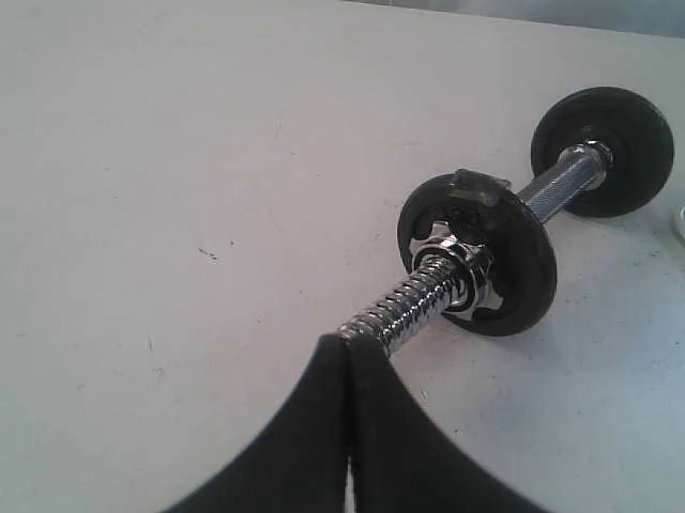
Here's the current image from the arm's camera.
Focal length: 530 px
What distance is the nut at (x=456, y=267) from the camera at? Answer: Around 25.3 cm
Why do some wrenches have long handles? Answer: A longer handle gives more leverage, so the same force produces more turning force.
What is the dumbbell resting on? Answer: The dumbbell is resting on a pale, flat surface.
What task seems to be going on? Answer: Handling a dumbbell
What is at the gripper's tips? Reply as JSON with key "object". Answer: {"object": "end of the threaded metal bar"}
